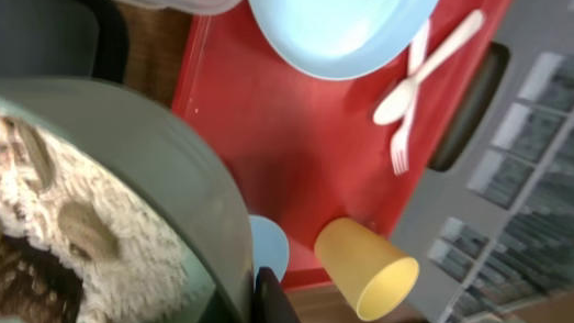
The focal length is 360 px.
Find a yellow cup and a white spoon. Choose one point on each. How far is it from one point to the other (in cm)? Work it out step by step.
Yellow cup: at (372, 271), depth ~ 31.5 cm
White spoon: at (391, 109), depth ~ 33.5 cm
Offset in the image plane ~ 14.9 cm
Depth offset = 33.5 - 31.5 = 2.0 cm
Distance = sqrt(offset in the image plane**2 + depth offset**2) = sqrt(14.9**2 + 2.0**2) = 15.0 cm
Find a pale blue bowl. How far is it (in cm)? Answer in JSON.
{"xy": [342, 10], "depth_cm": 26.9}
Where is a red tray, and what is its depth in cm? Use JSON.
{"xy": [289, 130], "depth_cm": 29.9}
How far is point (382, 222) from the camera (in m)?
0.427
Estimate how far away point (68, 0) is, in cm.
18.9
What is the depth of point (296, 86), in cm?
28.3
